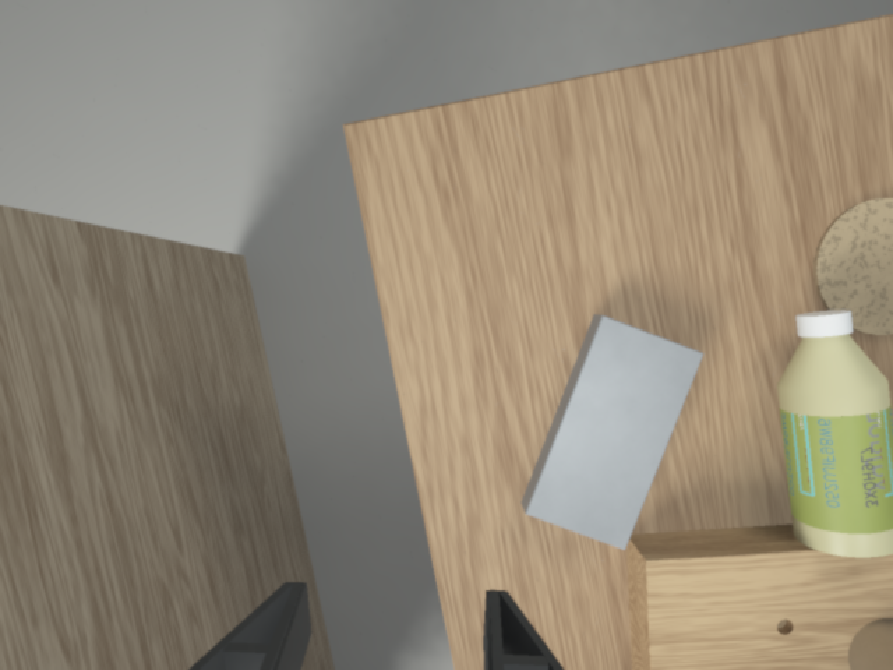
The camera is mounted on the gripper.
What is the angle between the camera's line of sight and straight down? ~4°
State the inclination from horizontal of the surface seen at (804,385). ~66°
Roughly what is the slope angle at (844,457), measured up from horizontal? ~26°
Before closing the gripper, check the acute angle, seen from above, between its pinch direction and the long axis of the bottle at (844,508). ~80°
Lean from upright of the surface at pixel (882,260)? ~90°
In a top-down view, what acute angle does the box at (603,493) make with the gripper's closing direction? ~71°
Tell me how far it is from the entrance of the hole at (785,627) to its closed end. ~0.8 centimetres
